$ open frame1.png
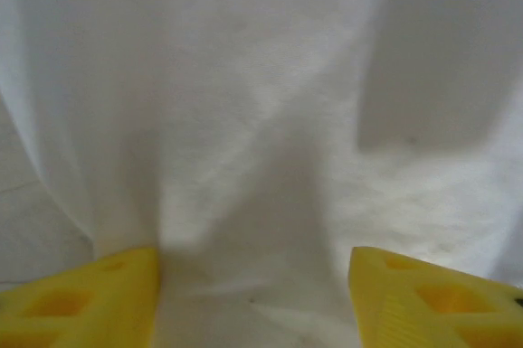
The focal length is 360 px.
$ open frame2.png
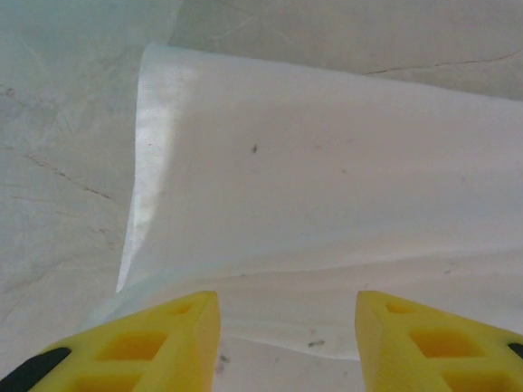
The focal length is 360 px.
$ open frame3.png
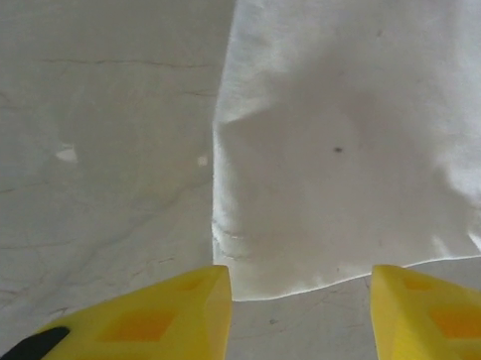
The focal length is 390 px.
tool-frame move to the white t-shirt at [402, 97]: 1.3 inches to the right; 1.1 inches up; 2.0 inches forward
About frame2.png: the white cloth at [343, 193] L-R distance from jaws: 0.9 inches to the right
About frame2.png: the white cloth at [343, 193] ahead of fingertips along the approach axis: 2.4 inches
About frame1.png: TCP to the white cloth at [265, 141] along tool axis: 0.9 inches
